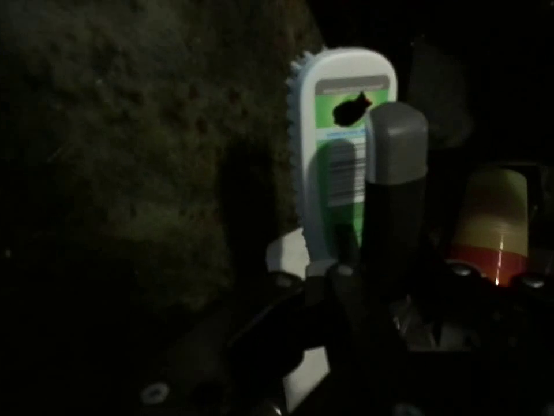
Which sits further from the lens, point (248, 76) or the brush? Point (248, 76)
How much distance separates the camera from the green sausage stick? Not in this picture
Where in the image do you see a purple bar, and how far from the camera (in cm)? Not visible
